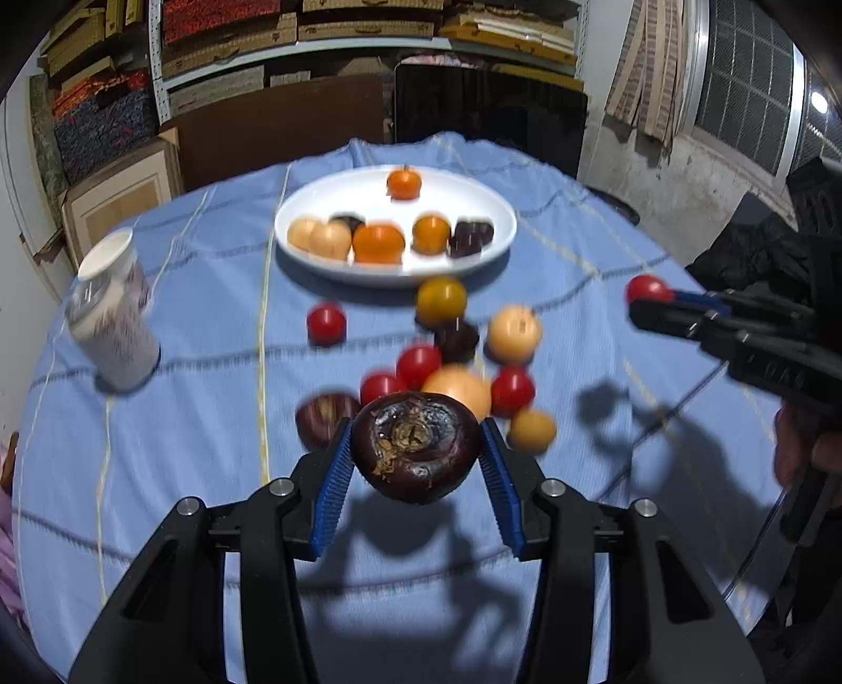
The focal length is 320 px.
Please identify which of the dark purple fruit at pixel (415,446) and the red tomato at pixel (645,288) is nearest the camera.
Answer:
dark purple fruit
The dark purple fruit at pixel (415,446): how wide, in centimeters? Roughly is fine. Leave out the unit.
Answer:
4
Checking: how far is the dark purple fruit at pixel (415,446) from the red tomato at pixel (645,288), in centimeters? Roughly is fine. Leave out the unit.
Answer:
14
